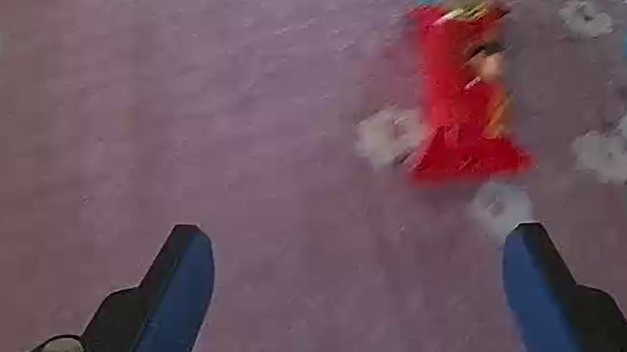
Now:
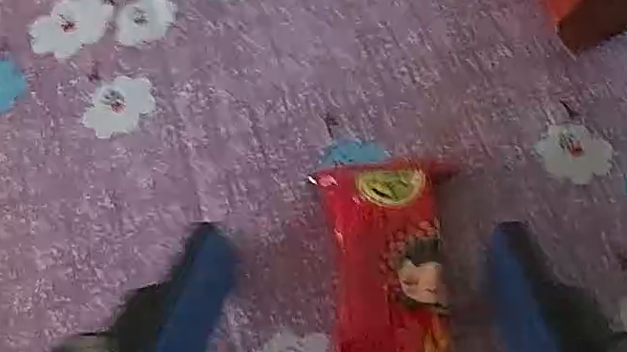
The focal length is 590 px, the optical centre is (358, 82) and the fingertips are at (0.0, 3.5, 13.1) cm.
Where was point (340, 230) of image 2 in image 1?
[429, 40]
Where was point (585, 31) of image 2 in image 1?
out of view
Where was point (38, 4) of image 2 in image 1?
out of view
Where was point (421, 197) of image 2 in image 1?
[487, 16]
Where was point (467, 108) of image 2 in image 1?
out of view
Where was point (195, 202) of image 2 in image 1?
[321, 22]
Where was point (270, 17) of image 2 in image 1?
out of view
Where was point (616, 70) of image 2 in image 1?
out of view
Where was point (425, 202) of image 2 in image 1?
[490, 19]
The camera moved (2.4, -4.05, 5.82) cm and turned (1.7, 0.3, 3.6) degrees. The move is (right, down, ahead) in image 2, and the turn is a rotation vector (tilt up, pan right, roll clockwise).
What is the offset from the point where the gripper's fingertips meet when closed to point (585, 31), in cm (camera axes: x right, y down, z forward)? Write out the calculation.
Match in image 1: out of view, so can't triangulate
Depth: about 16.0 cm
Right of the camera: about 6.5 cm
Down from the camera: about -1.5 cm
Offset = (right, down, depth) - fingertips = (6.5, -1.5, 16.0) - (0.0, 3.5, 13.1) = (6.5, -5.0, 2.9) cm
Would the fingertips close on that exact spot? no
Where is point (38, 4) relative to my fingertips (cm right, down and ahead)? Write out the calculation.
Match in image 1: out of view, so can't triangulate
Depth: about 16.0 cm
Right of the camera: about -9.8 cm
Down from the camera: about -2.4 cm
Offset = (right, down, depth) - fingertips = (-9.8, -2.4, 16.0) - (0.0, 3.5, 13.1) = (-9.8, -5.9, 2.9) cm
Would the fingertips close on that exact spot? no
